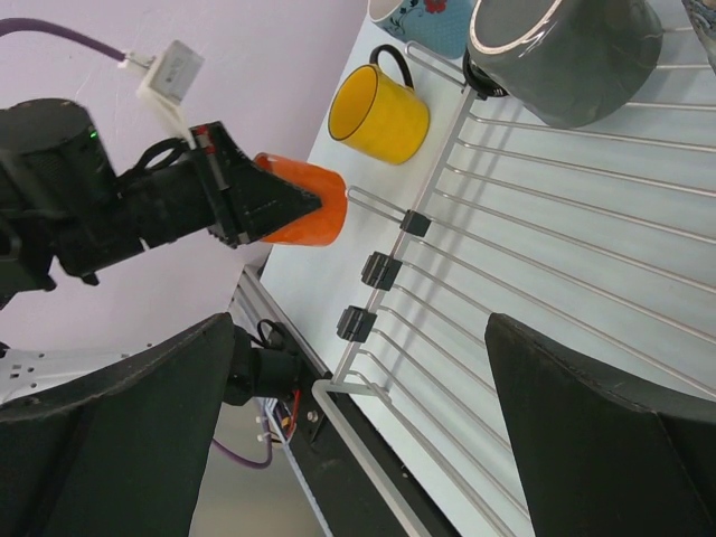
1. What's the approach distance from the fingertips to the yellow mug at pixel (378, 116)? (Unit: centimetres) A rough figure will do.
Still 33 centimetres.
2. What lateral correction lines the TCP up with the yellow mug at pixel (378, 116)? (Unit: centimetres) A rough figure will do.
About 2 centimetres to the right.
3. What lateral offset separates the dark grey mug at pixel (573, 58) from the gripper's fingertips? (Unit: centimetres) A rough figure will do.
From here, 12 centimetres to the right.
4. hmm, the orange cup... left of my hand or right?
Left, judging by the image.
